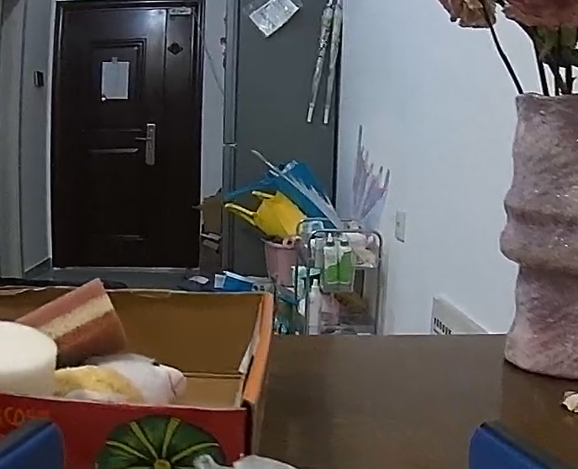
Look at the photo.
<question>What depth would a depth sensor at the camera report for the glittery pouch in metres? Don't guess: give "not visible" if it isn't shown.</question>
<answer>not visible</answer>
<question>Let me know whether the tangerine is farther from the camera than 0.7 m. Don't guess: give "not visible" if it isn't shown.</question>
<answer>not visible</answer>
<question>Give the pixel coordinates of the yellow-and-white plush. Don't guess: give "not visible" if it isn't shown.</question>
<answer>(120, 379)</answer>
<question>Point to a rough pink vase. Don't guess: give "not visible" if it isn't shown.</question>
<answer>(574, 237)</answer>
